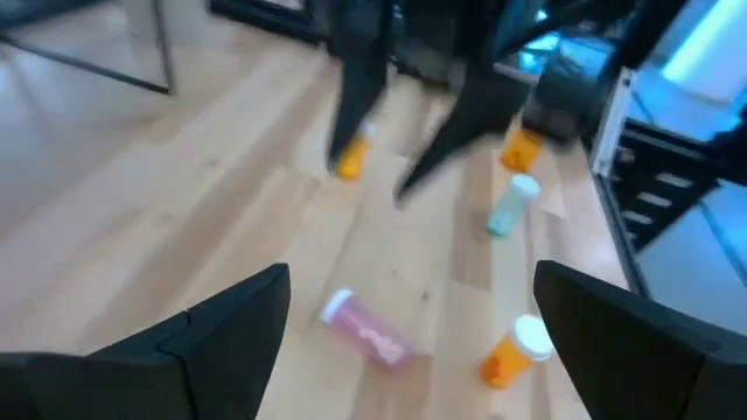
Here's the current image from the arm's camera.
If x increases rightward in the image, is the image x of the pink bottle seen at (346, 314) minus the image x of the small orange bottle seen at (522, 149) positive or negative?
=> negative
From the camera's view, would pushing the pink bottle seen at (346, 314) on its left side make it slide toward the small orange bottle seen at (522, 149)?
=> yes
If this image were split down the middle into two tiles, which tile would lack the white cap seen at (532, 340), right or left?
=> left
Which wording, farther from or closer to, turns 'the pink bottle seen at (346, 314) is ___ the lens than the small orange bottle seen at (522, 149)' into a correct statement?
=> closer to
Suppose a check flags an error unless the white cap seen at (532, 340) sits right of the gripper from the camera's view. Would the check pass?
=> yes
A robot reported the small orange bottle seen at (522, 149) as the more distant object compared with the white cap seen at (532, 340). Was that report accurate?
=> yes
